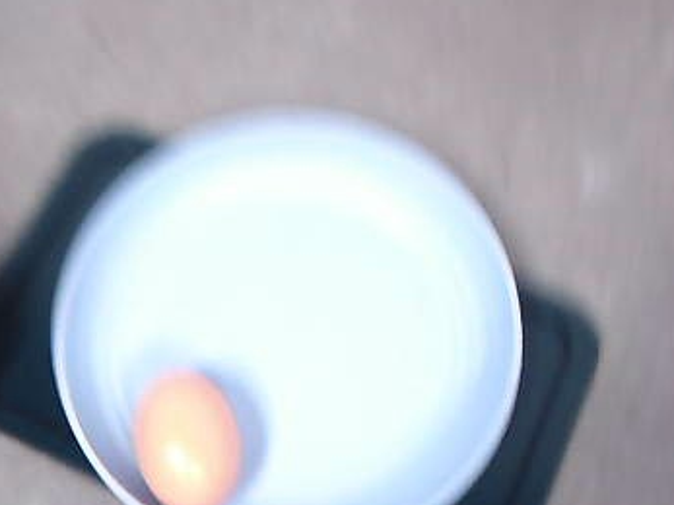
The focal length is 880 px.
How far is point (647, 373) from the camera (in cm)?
39.1
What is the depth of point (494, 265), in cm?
37.7
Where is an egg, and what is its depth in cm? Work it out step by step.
Pixel: (187, 436)
Endpoints: (136, 444), (241, 444)
Size in the image = 241 − 136 = 105 px
True size ≈ 4.2 cm
Distance = focal length × true size ÷ size in the image = 880 × 4.2 ÷ 105 = 35.2 cm
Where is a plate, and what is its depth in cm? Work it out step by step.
Pixel: (290, 255)
Endpoints: (53, 337), (519, 337)
Size in the image = 519 − 53 = 466 px
True size ≈ 19.7 cm
Distance = focal length × true size ÷ size in the image = 880 × 19.7 ÷ 466 = 37.2 cm
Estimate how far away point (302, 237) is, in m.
0.41
